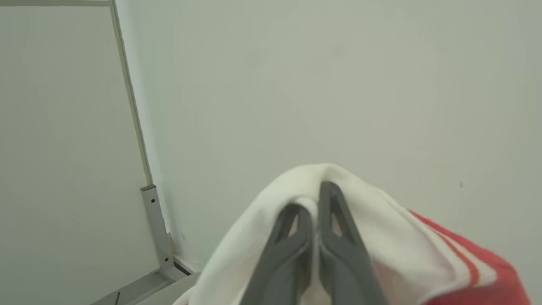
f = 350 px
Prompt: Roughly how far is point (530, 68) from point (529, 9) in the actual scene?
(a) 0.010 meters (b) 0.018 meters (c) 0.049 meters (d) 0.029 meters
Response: c

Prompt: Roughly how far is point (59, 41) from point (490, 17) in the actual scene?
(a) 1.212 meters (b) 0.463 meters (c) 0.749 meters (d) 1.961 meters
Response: c

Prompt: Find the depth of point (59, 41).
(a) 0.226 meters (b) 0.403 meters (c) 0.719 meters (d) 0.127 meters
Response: c

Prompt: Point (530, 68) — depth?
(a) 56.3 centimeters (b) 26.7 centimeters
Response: b

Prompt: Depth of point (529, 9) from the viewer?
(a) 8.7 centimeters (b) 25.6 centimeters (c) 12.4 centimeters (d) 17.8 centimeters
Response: b

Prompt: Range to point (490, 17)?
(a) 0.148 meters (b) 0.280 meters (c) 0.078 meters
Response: b

